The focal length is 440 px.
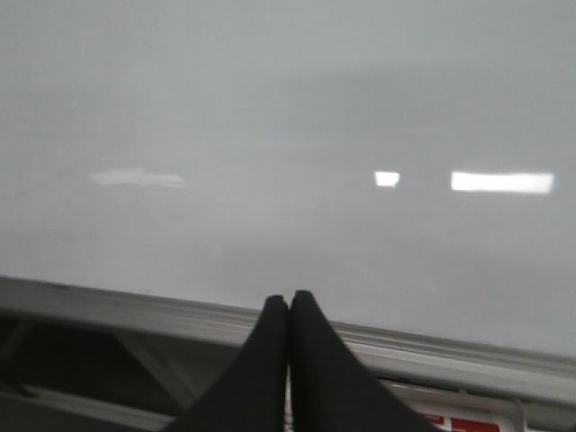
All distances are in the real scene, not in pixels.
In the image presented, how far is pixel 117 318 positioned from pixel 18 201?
8.5 cm

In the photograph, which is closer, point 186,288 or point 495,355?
point 495,355

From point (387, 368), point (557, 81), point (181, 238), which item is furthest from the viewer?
point (181, 238)

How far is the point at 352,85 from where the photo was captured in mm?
196

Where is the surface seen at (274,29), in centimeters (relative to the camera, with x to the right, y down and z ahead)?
(-0.7, -8.0, 19.9)

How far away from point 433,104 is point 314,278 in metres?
0.096

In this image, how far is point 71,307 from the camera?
9.72 inches

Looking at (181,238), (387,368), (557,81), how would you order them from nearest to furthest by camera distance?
(557,81) → (387,368) → (181,238)

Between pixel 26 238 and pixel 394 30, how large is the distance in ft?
0.724

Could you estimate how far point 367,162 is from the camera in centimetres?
19.9

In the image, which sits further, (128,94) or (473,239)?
(128,94)

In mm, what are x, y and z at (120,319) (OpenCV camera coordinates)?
(-93, 61, 240)

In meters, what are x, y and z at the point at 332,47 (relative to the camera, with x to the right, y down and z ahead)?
(0.018, -0.070, 0.195)

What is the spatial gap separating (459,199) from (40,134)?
8.37 inches

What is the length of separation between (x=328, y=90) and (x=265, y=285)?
3.92 inches

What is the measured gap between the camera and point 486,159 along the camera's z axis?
18.7 cm

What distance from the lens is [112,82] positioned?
222 millimetres

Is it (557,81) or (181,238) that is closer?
(557,81)

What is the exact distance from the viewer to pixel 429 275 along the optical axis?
199 mm

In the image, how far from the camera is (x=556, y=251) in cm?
18.6

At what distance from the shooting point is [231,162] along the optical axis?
0.215 m

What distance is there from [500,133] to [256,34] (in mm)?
114

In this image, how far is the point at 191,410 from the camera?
0.066 meters
